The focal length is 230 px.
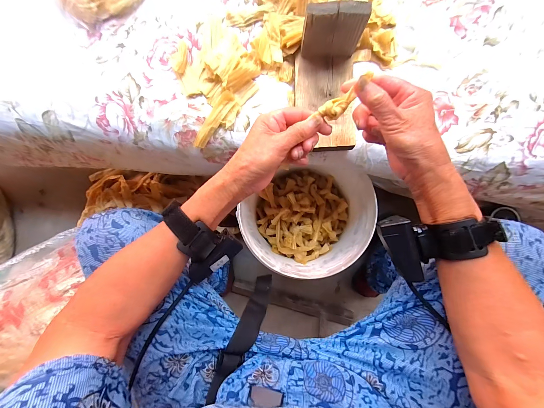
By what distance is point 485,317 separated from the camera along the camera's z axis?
211 millimetres

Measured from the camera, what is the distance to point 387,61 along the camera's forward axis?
35.1cm

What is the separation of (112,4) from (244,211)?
40.2cm

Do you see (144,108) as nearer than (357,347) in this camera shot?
No

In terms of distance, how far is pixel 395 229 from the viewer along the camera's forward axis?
0.25m

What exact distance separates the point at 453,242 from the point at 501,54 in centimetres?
31.7

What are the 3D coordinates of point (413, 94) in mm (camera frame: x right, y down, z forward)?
(142, -110, 235)

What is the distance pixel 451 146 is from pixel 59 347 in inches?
19.78

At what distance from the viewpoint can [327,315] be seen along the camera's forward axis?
619 mm

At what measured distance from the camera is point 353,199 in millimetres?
541

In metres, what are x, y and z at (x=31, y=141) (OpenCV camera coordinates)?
(-0.435, -0.113, 0.424)

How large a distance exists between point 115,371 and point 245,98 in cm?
35.2

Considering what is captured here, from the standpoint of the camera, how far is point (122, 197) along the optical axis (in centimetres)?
62.3

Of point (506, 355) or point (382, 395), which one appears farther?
point (382, 395)

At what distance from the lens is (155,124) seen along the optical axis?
368 mm

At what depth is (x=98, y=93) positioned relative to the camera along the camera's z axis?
1.198 feet

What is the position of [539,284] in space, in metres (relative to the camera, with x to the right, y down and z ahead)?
(0.264, 0.080, 0.232)

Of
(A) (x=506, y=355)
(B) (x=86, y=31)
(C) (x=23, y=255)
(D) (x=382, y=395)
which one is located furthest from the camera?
(C) (x=23, y=255)

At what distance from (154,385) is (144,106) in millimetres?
380

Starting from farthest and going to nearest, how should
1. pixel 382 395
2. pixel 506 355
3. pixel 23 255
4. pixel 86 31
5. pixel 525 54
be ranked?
1. pixel 23 255
2. pixel 86 31
3. pixel 525 54
4. pixel 382 395
5. pixel 506 355

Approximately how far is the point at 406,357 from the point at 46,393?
0.33 m

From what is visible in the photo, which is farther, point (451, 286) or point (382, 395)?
point (382, 395)

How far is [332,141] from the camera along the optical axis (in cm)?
33.2
